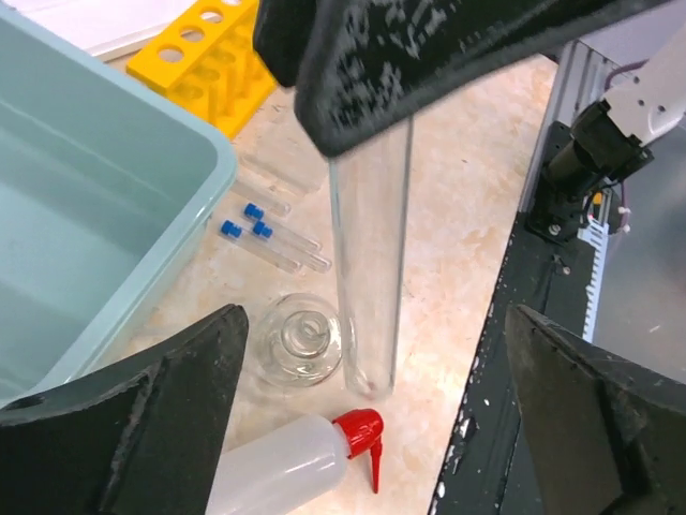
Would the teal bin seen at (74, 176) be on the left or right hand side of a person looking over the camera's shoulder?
left
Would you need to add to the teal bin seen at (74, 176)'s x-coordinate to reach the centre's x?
yes
